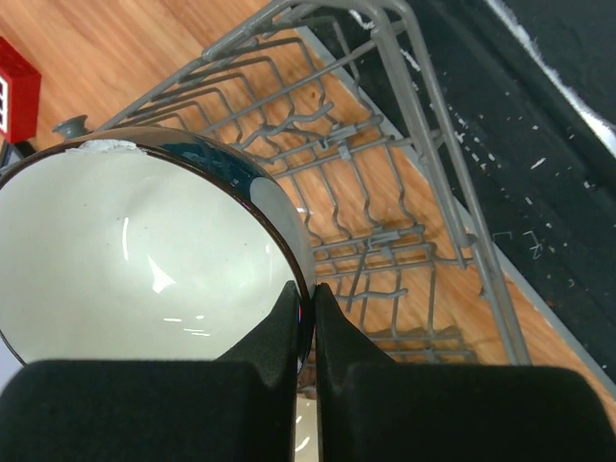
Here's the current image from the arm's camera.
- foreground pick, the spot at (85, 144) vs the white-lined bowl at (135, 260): spot at (85, 144)
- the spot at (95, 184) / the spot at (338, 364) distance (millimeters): 117
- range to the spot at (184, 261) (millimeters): 179
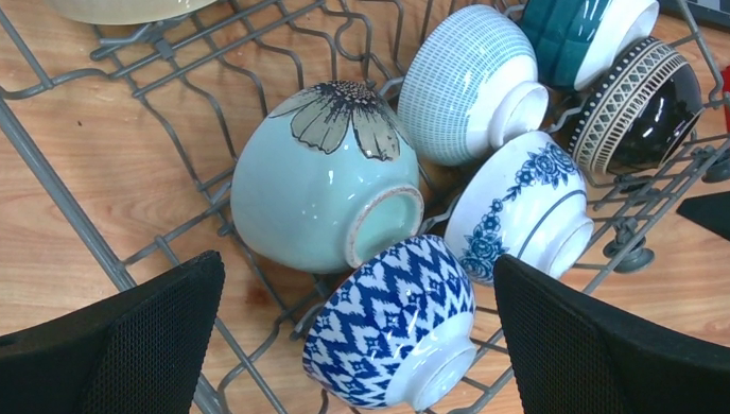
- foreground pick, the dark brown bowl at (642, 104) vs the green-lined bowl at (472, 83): green-lined bowl
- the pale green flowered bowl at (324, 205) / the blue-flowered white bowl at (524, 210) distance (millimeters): 125
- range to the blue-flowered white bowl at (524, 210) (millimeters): 274
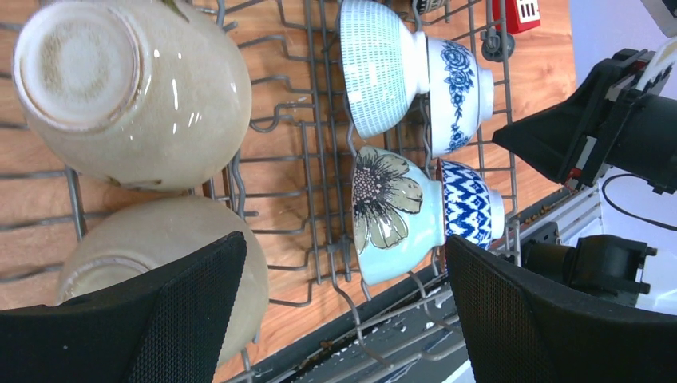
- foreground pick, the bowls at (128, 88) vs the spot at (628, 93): bowls at (128, 88)
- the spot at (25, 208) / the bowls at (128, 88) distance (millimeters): 125
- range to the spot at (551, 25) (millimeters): 575
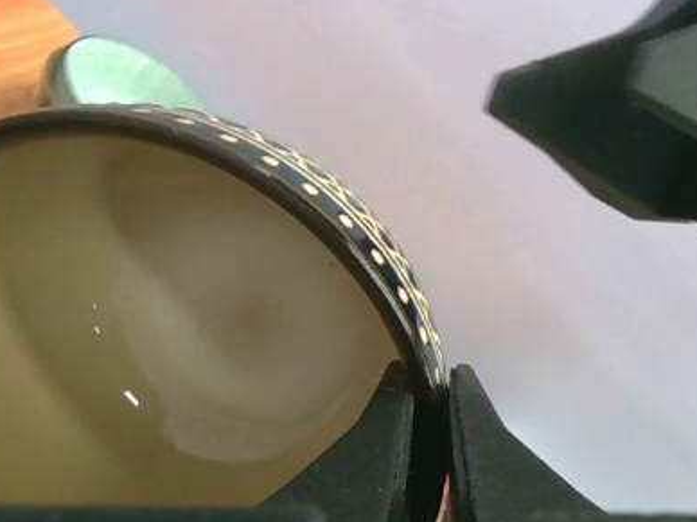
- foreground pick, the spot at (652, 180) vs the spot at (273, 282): spot at (273, 282)
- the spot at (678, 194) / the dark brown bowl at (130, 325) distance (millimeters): 174
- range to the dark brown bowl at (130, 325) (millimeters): 181
